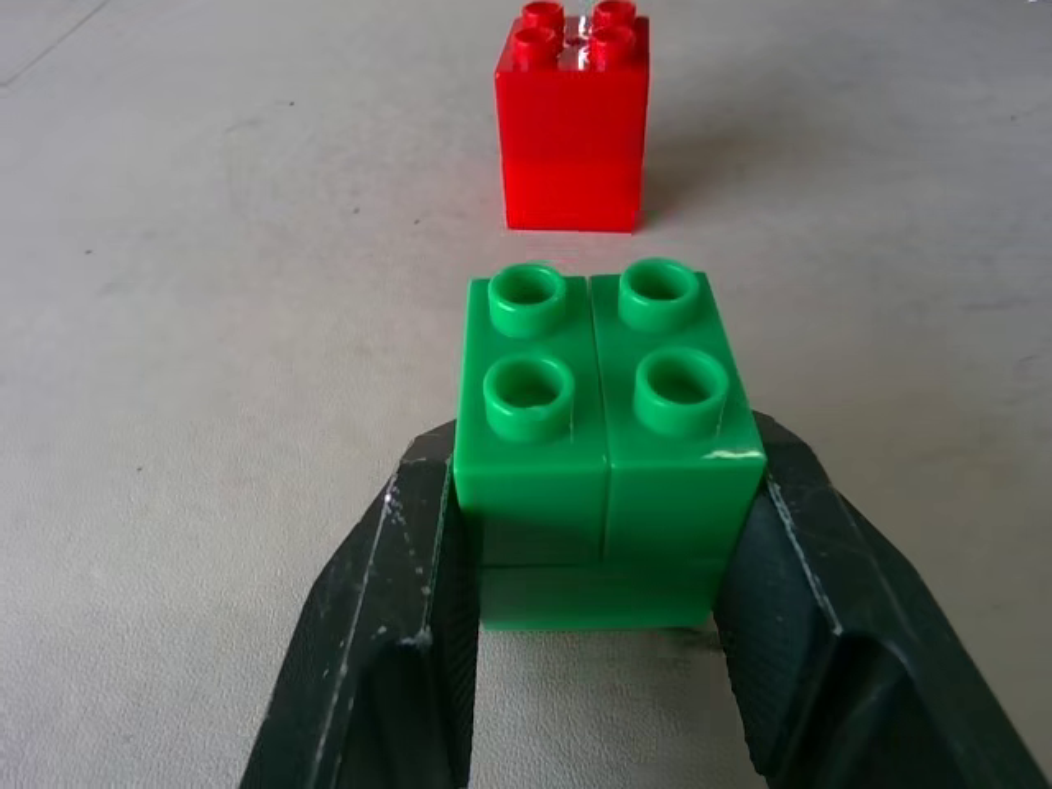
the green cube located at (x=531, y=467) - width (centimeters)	1.6
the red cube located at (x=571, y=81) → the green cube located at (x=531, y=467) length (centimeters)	9.4
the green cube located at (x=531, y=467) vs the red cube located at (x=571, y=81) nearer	green cube
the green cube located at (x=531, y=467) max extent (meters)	0.038
